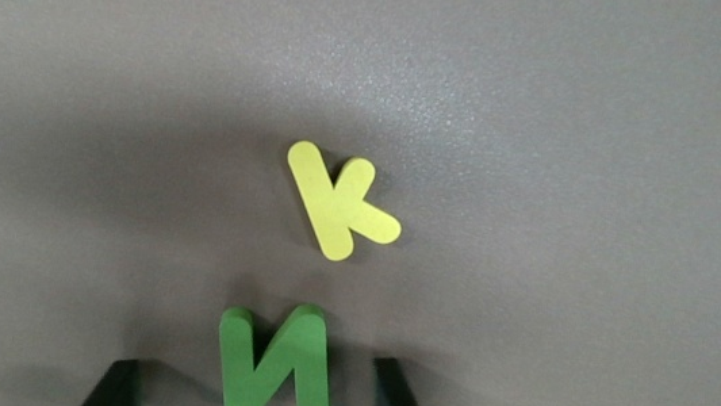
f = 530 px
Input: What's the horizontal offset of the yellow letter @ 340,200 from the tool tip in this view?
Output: right 0.024 m
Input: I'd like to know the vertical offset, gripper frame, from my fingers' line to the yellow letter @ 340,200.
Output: up 0.058 m
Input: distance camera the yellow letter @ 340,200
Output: 0.139 m
